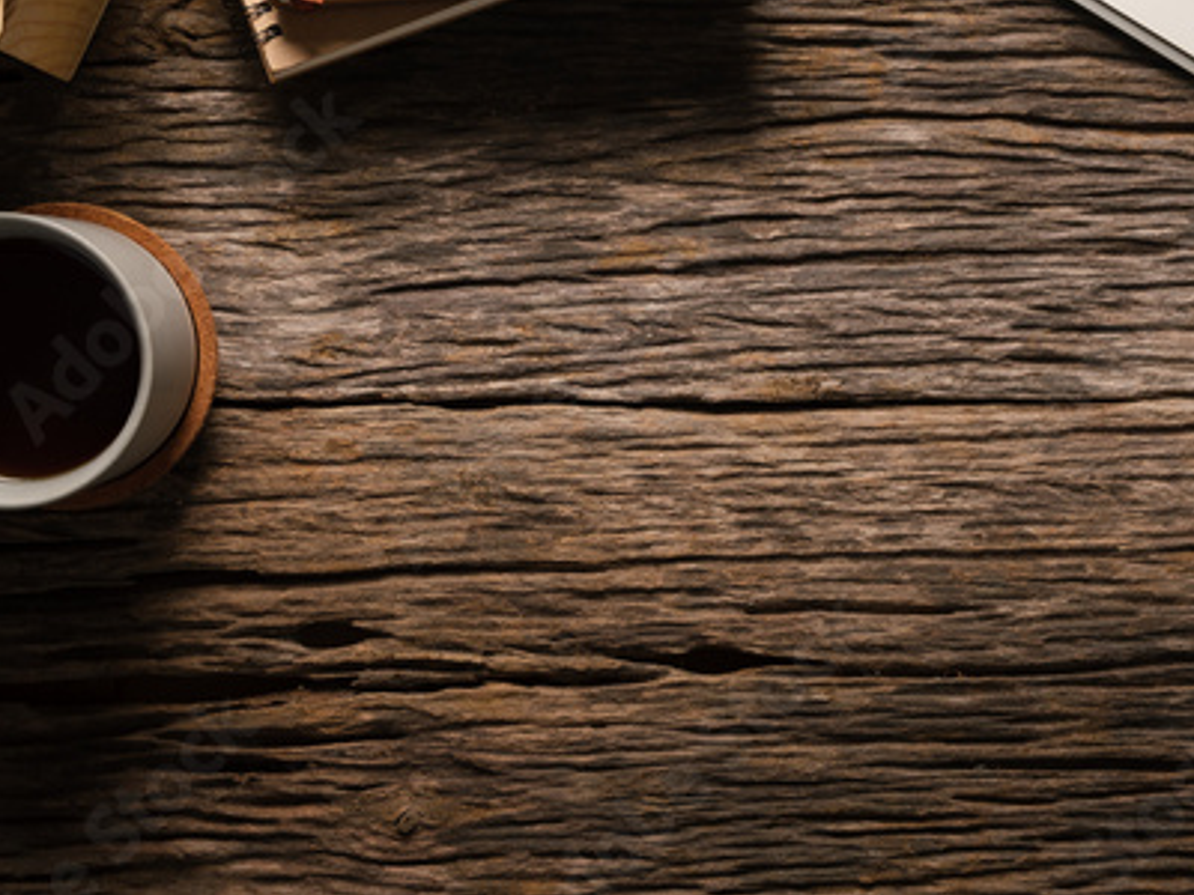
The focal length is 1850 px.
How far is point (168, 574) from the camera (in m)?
0.625
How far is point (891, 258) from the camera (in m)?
0.620
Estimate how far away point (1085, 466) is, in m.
0.618
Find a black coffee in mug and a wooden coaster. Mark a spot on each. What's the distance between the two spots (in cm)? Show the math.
Black coffee in mug: at (19, 359), depth ≈ 58.7 cm
Wooden coaster: at (201, 374), depth ≈ 60.8 cm
Gap across the image ≈ 5.3 cm
Depth gap = 60.8 - 58.7 = 2.1 cm
Total distance = √(gap across the image² + depth gap²) = √(5.3² + 2.1²) = 5.7 cm
